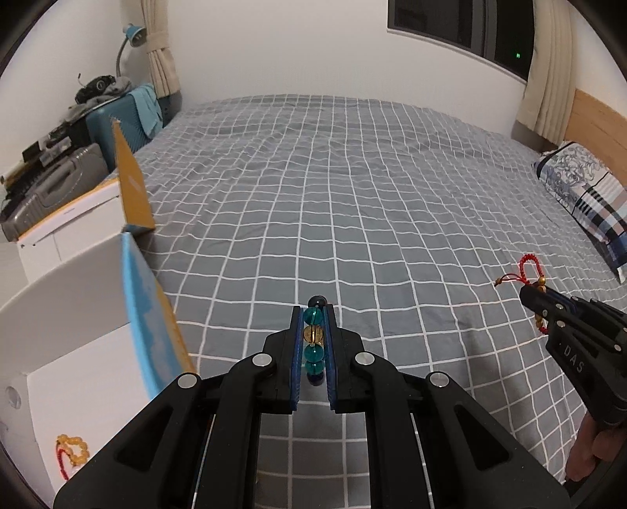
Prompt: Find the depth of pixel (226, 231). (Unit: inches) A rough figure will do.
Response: That's 14 in.

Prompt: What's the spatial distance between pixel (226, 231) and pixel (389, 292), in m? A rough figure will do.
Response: Straight line: 0.26 m.

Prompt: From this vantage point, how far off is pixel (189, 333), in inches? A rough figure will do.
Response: The camera is 9 in from pixel (189, 333).

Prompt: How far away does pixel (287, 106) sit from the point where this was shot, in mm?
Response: 815 mm.

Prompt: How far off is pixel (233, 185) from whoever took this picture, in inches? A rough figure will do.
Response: Depth: 19 in.

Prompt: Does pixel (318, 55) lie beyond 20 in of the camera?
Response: yes

